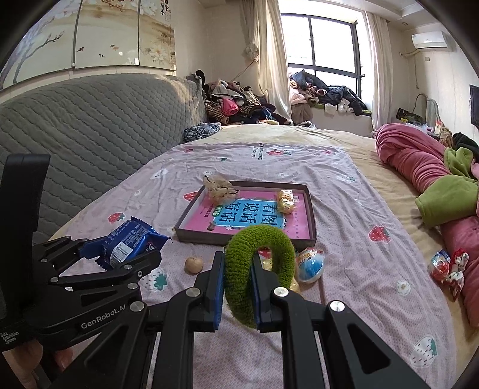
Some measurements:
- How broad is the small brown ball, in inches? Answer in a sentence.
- Edge to edge, the small brown ball spans 1.4 inches.
